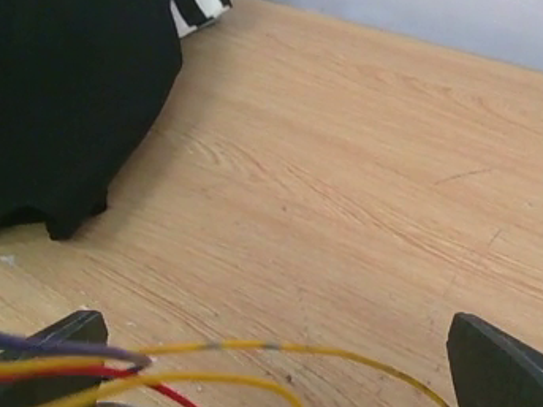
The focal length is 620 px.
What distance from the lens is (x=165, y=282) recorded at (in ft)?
1.121

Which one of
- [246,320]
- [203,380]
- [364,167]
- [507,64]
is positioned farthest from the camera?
[507,64]

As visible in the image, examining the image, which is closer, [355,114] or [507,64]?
[355,114]

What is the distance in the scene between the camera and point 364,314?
317mm

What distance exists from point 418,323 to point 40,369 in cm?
23.4

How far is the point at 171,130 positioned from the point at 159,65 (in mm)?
47

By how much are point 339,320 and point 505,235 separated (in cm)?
11.9

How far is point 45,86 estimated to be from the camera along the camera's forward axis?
0.406 m

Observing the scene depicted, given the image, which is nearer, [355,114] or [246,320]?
[246,320]

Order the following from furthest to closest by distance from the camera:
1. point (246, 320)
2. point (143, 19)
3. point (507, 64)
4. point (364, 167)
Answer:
point (507, 64) → point (143, 19) → point (364, 167) → point (246, 320)

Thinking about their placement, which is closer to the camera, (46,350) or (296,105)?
(46,350)

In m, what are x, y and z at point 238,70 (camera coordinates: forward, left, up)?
(0.530, 0.027, 0.110)

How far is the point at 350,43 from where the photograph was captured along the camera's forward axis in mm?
562

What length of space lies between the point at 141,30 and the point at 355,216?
0.203 meters

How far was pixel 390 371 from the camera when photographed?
0.288 m

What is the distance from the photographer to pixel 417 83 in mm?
501

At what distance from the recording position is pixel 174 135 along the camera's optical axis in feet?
1.500

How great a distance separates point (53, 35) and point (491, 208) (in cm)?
30.2

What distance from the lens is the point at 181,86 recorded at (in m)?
0.512

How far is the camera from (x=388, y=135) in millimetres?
446

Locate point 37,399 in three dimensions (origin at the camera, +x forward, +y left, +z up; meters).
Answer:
(0.107, 0.041, -0.034)

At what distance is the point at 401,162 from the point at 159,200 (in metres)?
0.162

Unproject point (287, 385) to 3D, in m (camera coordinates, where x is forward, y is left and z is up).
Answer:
(0.285, -0.007, -0.085)
